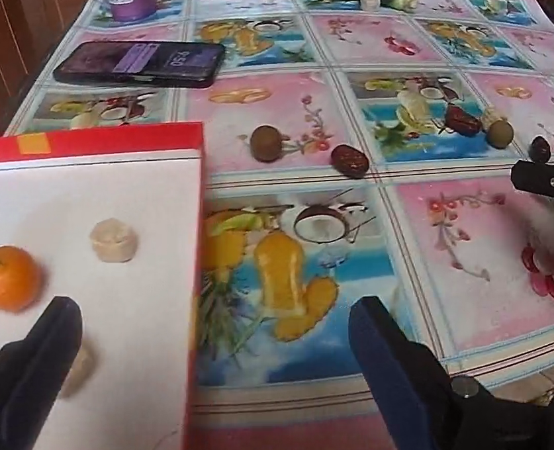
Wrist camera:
Prompt: What's the depth to the spot at (399, 385)?
Response: Somewhere near 84 mm.

Prompt: Which is the far one, the spot at (233, 52) or the spot at (282, 190)?
Response: Farther: the spot at (233, 52)

Prompt: Tell me the distance from the camera to the spot at (111, 137).
Response: It's about 248 mm away.

Prompt: What depth does the camera see the spot at (449, 321) at?
Response: Approximately 205 mm.

